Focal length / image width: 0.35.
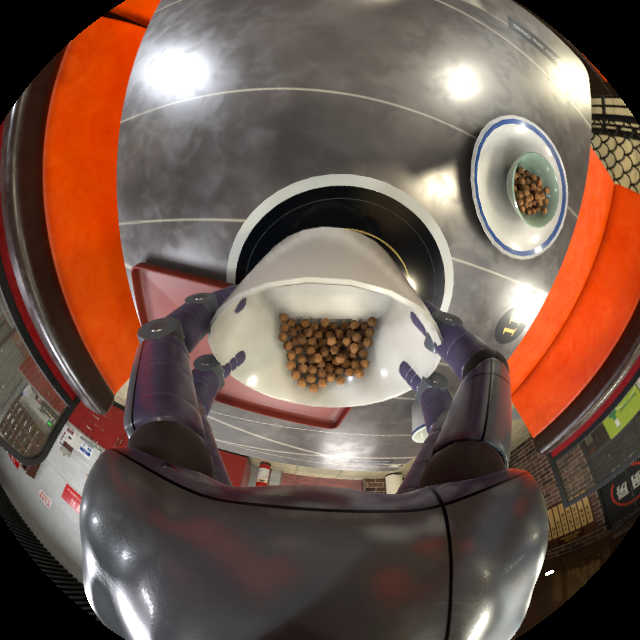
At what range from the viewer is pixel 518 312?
242 mm

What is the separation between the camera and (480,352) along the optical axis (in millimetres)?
79

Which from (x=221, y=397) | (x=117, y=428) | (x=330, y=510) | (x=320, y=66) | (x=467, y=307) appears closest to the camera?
(x=330, y=510)

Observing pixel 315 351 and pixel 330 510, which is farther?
pixel 315 351

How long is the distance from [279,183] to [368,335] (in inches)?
6.50

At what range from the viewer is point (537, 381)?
2.193 feet

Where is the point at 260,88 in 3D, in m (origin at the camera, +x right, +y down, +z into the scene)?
(-0.057, -0.220, 0.128)

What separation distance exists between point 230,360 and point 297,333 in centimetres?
7.5

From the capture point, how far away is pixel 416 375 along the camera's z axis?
14.2 cm

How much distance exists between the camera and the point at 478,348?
8.2 centimetres

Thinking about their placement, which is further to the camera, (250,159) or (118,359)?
(118,359)

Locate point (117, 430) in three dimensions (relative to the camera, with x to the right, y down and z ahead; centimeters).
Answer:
(-269.4, 147.0, 187.5)

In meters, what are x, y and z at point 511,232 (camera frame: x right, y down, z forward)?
(0.221, -0.101, 0.180)

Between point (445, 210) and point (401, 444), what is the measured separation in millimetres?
498

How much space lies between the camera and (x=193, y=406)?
5.2cm

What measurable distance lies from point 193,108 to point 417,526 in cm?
31.1

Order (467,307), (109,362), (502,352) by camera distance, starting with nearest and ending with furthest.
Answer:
(467,307), (502,352), (109,362)

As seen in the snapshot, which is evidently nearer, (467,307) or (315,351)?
(315,351)

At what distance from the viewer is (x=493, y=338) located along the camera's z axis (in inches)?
10.70

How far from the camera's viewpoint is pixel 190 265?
24.0cm

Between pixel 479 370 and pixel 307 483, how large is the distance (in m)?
3.956

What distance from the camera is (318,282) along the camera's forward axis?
7.9 centimetres

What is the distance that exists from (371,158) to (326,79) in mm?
95
